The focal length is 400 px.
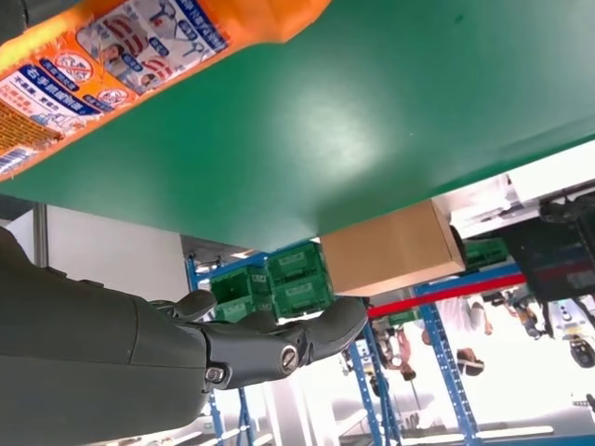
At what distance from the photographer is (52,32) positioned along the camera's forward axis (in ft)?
0.490

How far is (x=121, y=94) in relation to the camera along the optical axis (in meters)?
0.183

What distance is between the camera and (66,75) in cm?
16.5

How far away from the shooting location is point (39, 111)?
175mm

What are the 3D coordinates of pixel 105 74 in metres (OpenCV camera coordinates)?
(-0.086, -0.067, 0.172)

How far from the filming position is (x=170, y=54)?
17.5 centimetres

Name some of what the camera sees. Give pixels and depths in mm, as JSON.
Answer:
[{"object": "labelled bottle", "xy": [117, 55], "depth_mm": 167}]

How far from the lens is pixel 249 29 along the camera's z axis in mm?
177

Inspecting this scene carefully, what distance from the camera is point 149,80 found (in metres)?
0.183

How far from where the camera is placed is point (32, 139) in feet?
0.611
